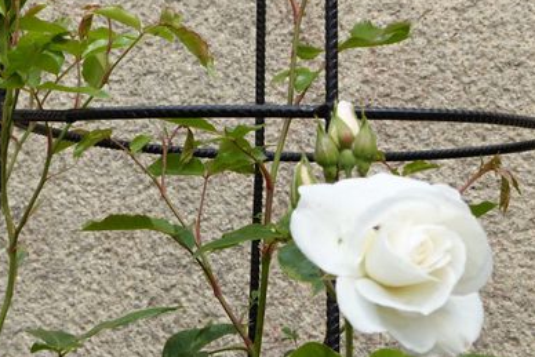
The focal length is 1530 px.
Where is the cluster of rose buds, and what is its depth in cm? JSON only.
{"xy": [345, 144], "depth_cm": 67.2}
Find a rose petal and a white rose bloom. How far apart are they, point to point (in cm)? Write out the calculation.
Rose petal: at (339, 219), depth ~ 60.9 cm
White rose bloom: at (399, 258), depth ~ 58.9 cm
Difference across the image ~ 2.6 cm
Depth difference = 60.9 - 58.9 = 2.0 cm
Straight-line distance = sqrt(difference across the image**2 + depth difference**2) = sqrt(2.6**2 + 2.0**2) = 3.3 cm
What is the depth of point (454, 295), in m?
0.616
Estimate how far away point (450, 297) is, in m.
0.613
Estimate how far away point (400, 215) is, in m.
0.602
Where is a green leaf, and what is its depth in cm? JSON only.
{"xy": [142, 226], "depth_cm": 82.9}
